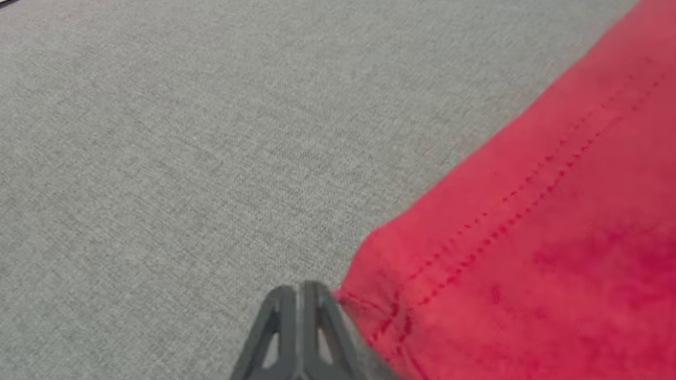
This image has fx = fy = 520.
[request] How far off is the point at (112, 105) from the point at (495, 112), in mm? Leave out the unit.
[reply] 148
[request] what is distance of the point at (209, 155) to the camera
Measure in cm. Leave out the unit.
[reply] 17.4
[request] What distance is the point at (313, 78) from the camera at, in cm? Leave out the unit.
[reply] 19.4
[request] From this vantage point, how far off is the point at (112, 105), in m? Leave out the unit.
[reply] 0.211
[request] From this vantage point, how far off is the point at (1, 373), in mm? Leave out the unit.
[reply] 135
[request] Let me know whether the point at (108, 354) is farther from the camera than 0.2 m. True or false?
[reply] False.
